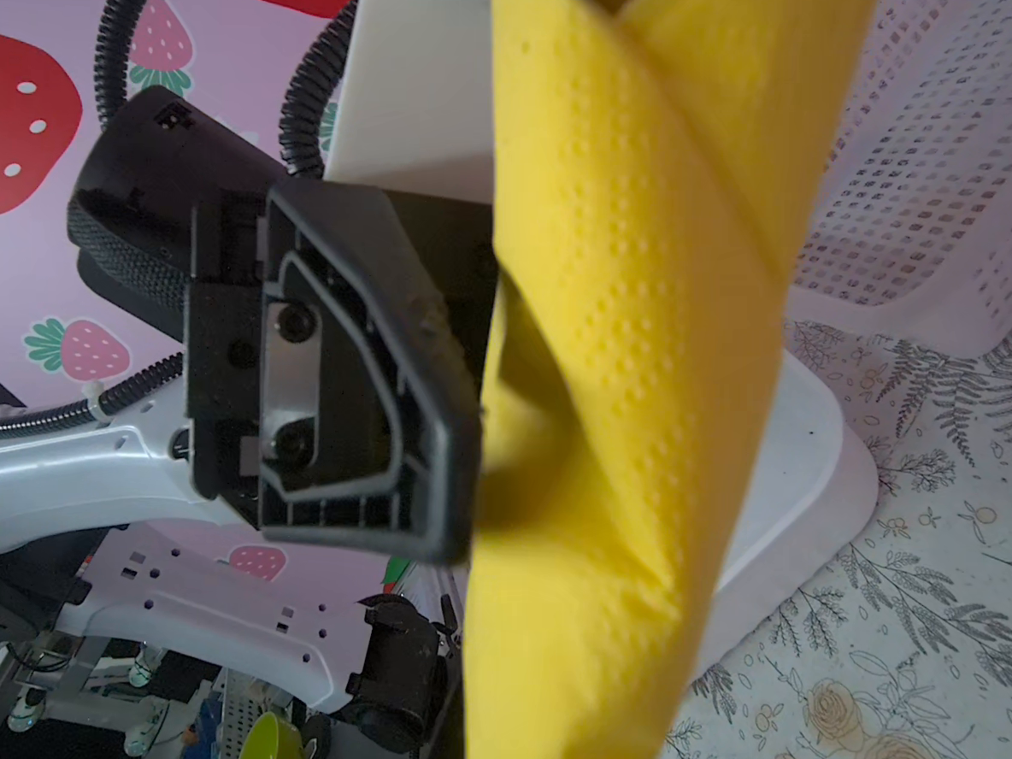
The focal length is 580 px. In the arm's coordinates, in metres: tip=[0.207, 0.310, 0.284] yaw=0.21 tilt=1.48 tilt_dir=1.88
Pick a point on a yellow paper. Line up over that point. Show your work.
Yellow paper: at (667, 111)
Spot straight below the gripper: below the image
Offset right in the image ≈ 0.072 m
Offset up in the image ≈ 0.003 m
Image right, in the arm's axes = (cos(yaw), sin(yaw)) = (cos(0.21), sin(0.21)) = (0.978, 0.208)
Image up, in the arm's axes = (-sin(yaw), cos(yaw)) = (-0.208, 0.978)
Move = offset right × image right + offset up × image up = 0.072 × (0.978, 0.208) + 0.003 × (-0.208, 0.978) = (0.070, 0.018) m
Goal = tip + move = (0.207, 0.310) + (0.070, 0.018) = (0.277, 0.328) m
Distance to move = √(0.070² + 0.018²) = 0.072 m
Lined up to begin with (within 0.02 m)? 0.072 ≥ 0.02, so no
